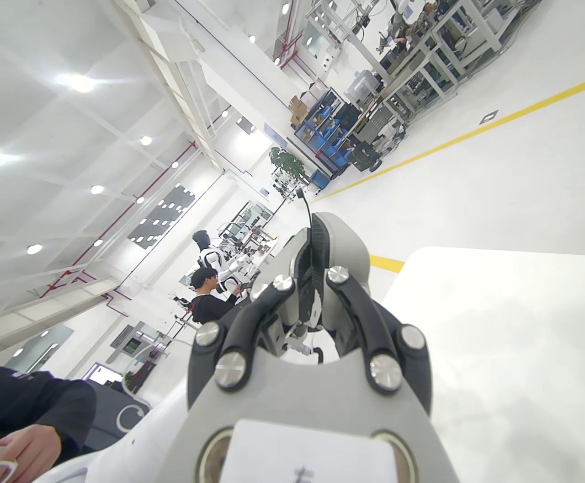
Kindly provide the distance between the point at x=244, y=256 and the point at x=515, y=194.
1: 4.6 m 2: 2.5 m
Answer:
2
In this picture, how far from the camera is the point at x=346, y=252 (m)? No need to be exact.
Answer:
0.1 m
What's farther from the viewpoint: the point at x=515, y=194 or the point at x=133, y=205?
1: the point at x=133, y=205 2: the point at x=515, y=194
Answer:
1
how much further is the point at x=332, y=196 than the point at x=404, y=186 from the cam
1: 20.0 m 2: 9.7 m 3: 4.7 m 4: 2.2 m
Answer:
4
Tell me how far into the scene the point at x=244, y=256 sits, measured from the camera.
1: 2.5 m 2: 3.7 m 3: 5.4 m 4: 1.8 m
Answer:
1
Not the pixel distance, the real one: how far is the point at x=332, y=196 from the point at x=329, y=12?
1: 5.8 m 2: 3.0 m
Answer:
2
